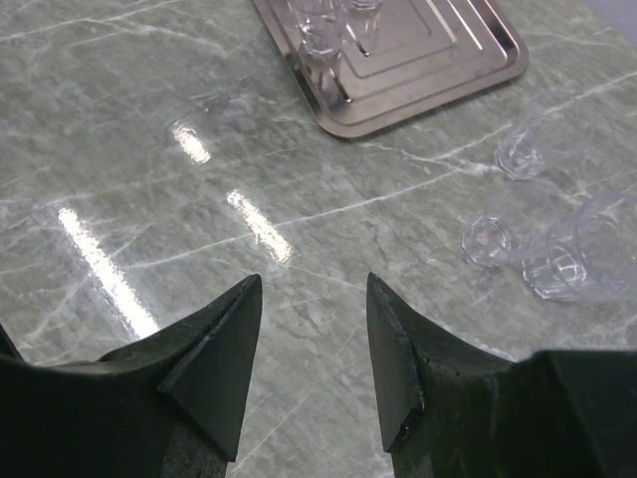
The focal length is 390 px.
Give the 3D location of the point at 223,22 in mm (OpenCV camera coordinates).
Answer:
(-113, -236, 428)

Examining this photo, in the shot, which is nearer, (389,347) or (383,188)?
(389,347)

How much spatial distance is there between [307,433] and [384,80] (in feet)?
1.158

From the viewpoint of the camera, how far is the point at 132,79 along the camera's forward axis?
40.0 cm

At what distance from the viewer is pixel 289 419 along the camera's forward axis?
32.0 centimetres

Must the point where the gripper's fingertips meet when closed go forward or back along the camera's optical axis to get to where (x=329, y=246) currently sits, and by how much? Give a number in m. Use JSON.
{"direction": "forward", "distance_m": 0.215}

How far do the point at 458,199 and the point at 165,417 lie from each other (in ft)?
1.204

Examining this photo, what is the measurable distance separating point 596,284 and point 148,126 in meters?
0.463

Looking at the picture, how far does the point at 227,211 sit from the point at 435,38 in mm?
305

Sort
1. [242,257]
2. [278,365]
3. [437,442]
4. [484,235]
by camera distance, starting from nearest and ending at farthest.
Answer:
[437,442] < [278,365] < [242,257] < [484,235]

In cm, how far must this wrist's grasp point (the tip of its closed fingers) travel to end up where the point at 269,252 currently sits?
21.5

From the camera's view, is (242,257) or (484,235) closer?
(242,257)

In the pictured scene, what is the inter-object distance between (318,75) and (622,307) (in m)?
0.380

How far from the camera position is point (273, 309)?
34.5 cm

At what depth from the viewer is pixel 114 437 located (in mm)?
55

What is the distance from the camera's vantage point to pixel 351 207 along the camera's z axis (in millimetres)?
377

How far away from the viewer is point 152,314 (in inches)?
13.24

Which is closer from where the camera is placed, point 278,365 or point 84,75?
point 278,365

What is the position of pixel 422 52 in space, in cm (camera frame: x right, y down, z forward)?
(10.8, -20.6, 43.5)

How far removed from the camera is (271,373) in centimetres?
32.9

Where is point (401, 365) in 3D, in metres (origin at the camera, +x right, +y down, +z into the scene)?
(0.015, 0.026, 0.077)

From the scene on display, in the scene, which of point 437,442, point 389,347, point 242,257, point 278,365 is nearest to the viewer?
point 437,442

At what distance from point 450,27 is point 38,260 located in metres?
0.487

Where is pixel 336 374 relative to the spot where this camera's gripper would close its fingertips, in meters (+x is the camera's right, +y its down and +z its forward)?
(0.014, 0.099, 0.184)

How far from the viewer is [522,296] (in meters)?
0.365

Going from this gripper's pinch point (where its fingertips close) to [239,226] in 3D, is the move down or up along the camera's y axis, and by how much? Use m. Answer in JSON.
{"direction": "up", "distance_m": 0.028}

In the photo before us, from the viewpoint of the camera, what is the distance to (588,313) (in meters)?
0.365
